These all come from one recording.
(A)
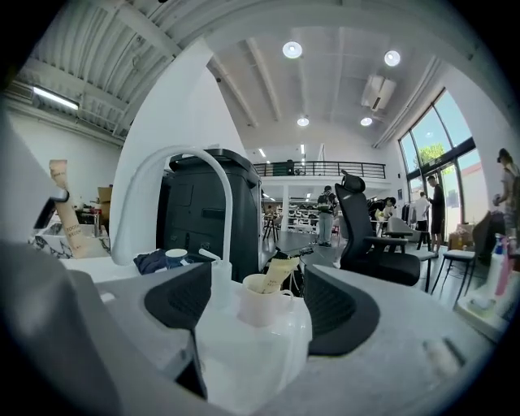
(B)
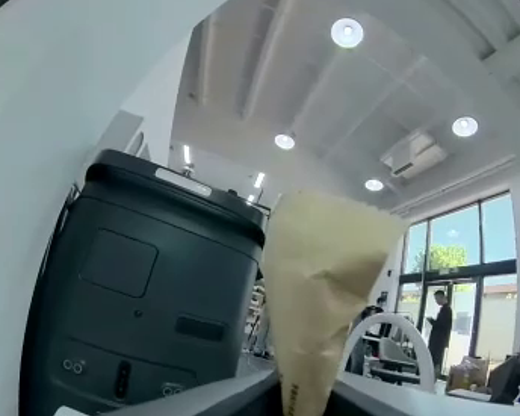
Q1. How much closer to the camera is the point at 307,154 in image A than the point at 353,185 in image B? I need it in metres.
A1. 1.14 m

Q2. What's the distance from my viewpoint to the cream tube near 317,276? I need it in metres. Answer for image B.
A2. 0.07 m

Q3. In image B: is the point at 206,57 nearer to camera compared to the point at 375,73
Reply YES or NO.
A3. NO

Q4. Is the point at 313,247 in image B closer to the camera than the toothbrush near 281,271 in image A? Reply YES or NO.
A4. YES

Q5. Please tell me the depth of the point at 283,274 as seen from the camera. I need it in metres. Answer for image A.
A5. 0.18 m

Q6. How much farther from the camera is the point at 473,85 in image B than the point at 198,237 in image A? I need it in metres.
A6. 2.48 m

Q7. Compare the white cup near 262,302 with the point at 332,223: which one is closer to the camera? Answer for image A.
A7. the white cup near 262,302

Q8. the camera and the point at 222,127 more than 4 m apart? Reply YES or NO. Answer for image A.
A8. NO

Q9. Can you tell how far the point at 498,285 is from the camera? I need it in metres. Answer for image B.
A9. 2.84 m

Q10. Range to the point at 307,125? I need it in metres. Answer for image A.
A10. 4.66 m

